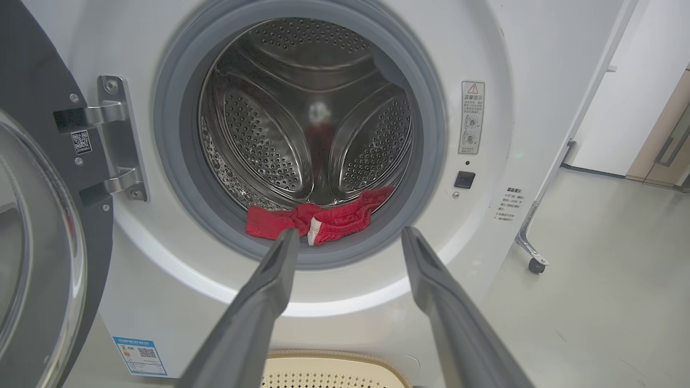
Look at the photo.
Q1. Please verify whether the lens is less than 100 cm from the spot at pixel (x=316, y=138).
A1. Yes.

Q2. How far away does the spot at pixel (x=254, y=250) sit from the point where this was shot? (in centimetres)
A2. 35.6 cm.

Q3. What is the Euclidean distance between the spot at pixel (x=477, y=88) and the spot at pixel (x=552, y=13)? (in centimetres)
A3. 8.9 cm.

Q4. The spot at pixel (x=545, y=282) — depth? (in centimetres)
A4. 95.4 cm.

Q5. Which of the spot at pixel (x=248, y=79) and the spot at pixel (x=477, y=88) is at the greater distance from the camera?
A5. The spot at pixel (x=248, y=79).

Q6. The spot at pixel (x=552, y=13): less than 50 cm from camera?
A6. Yes.

